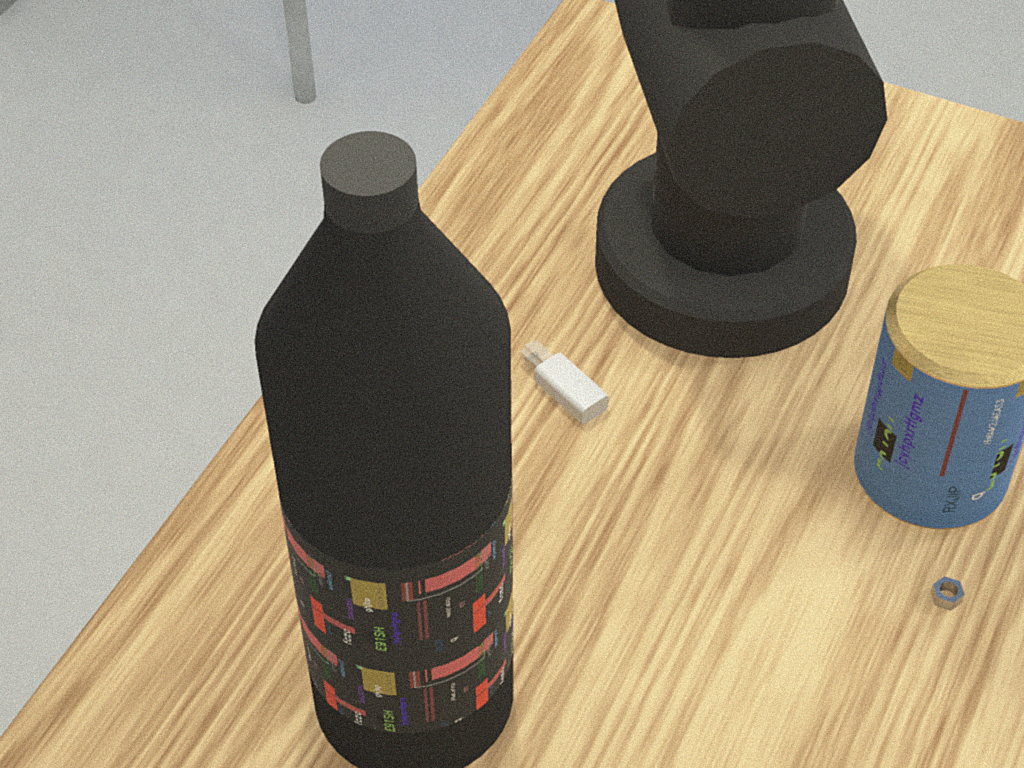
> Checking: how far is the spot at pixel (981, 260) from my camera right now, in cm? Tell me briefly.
I'd say 96.7 centimetres.
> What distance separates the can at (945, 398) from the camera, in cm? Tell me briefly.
It's about 77.7 centimetres away.
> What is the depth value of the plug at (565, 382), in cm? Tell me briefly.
It's 89.5 centimetres away.
